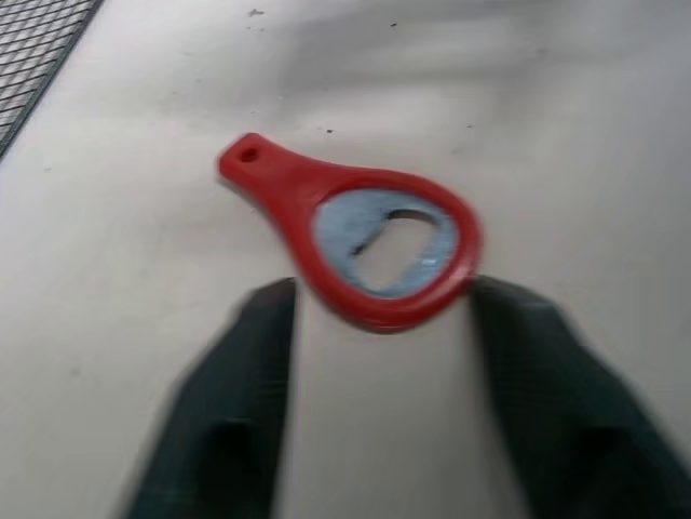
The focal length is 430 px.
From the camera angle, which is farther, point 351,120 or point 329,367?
point 351,120

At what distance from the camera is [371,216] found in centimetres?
10.8

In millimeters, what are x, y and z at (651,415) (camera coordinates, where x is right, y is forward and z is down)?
(48, 66, 24)

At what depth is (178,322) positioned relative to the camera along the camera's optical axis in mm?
105

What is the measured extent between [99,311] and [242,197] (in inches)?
1.95

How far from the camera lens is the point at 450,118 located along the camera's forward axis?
12.4 cm

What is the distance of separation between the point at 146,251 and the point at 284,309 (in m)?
0.053

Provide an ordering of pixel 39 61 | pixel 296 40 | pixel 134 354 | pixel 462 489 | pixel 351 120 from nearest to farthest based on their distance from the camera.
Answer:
pixel 462 489 → pixel 134 354 → pixel 351 120 → pixel 296 40 → pixel 39 61

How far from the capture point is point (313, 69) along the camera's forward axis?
151 mm

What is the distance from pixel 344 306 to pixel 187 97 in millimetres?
114

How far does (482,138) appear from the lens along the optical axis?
4.61 inches

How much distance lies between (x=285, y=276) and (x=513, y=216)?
57 millimetres

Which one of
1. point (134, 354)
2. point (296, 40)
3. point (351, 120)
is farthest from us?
point (296, 40)

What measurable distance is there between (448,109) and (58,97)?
0.552 feet

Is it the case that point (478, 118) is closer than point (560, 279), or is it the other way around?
point (560, 279)

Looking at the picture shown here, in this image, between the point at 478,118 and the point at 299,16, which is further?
the point at 299,16

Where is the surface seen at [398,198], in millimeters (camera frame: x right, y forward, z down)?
(14, 110, -16)

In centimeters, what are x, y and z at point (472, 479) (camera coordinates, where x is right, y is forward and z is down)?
(2.2, 7.5, 3.9)

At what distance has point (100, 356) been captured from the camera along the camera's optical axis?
0.105 meters

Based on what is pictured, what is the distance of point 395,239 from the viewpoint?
106 millimetres

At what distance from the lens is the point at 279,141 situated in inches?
5.31

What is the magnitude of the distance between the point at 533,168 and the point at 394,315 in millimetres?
54

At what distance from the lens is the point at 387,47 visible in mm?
148
